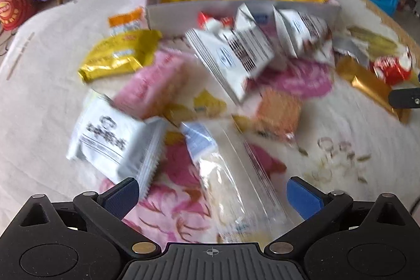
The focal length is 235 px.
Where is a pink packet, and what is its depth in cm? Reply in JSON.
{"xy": [154, 87], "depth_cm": 19.3}
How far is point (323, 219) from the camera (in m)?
0.075
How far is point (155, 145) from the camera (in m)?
0.165
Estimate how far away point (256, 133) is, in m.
0.198
